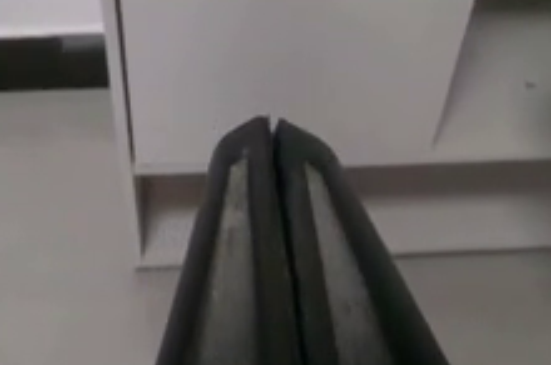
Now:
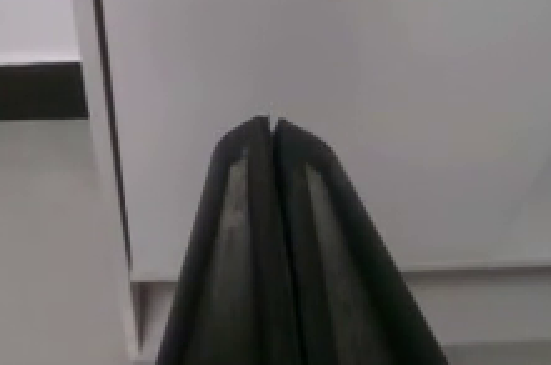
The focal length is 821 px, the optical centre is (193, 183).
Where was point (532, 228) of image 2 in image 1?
[465, 133]
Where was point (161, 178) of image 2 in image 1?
[162, 69]
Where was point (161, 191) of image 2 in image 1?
[162, 81]
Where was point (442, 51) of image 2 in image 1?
out of view
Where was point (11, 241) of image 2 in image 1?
[34, 181]
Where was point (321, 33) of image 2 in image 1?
out of view
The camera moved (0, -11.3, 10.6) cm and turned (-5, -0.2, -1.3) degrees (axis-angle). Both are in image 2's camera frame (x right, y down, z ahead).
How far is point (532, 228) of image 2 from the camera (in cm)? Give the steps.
Match in image 1: (465, 133)
Lens distortion: small
Corrected for the turn = (465, 133) rotated by (5, 0.2, 1.3) degrees = (473, 67)
Parallax in y = 67 - 228 = -161 px
Pixels from centre = 67 - 183 = -116 px
Depth = (focal length * move down - pixels from centre * move ahead) / parallax = (821 * (-11.3) - (-116) * 10.6) / (-161) = (-9277.3 - (-1229.6)) / (-161) = -8047.7 / (-161) = 50.0 cm
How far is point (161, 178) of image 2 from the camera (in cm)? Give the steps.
Match in image 1: (162, 69)
Lens distortion: small
Corrected for the turn = (162, 69) rotated by (5, 0.2, 1.3) degrees = (168, -6)
Parallax in y = -6 - 178 = -184 px
Pixels from centre = -6 - 183 = -189 px
Depth = (focal length * move down - pixels from centre * move ahead) / parallax = (821 * (-11.3) - (-189) * 10.6) / (-184) = (-9277.3 - (-2003.4)) / (-184) = -7273.9 / (-184) = 39.5 cm
